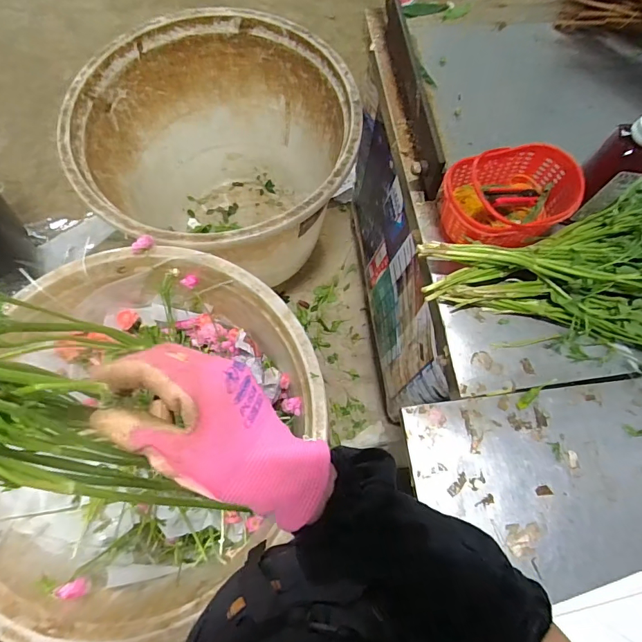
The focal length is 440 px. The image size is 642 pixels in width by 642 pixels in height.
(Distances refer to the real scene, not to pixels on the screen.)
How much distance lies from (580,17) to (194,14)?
3.273 feet

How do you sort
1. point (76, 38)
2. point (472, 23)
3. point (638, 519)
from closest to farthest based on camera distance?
point (638, 519) < point (472, 23) < point (76, 38)

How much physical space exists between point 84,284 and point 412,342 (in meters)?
0.727

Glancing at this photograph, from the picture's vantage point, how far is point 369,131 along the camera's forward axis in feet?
3.706

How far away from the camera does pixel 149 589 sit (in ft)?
2.899

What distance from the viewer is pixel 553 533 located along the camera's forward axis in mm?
577

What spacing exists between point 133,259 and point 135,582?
682 millimetres

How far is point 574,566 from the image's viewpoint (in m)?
0.565

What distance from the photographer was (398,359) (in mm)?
1052

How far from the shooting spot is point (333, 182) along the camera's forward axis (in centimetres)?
104.0

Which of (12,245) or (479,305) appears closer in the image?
(479,305)

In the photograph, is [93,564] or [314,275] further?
[314,275]

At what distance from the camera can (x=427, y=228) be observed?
2.448ft

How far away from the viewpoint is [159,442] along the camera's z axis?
22.8 centimetres

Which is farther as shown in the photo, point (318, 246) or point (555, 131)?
point (318, 246)

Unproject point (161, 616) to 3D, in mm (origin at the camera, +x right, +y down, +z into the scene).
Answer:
(-275, 511, 754)

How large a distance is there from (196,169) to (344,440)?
1.096 meters

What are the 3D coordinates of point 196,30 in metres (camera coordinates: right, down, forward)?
(-0.363, -0.846, 1.270)

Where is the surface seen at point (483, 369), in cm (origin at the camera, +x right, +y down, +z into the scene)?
(24.7, 7.4, 66.1)

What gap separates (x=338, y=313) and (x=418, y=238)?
778mm

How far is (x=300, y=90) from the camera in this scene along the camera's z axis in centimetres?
135.9

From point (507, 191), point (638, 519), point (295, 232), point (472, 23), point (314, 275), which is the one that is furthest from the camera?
point (314, 275)

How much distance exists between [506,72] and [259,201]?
1.010m
